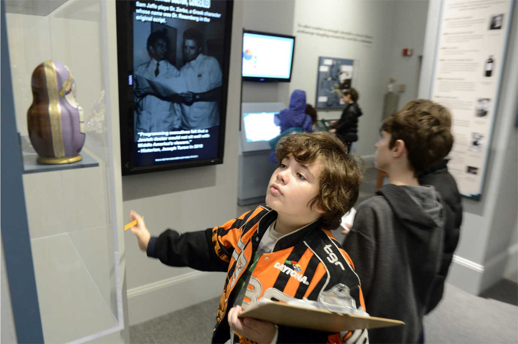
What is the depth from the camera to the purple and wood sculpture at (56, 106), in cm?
95.3
